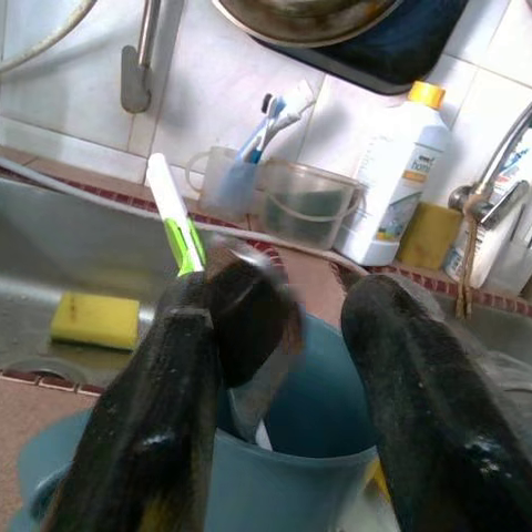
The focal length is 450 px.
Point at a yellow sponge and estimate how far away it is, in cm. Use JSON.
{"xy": [101, 320], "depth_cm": 51.8}
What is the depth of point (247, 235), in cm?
52.9
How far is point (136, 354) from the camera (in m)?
0.070
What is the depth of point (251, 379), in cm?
9.2
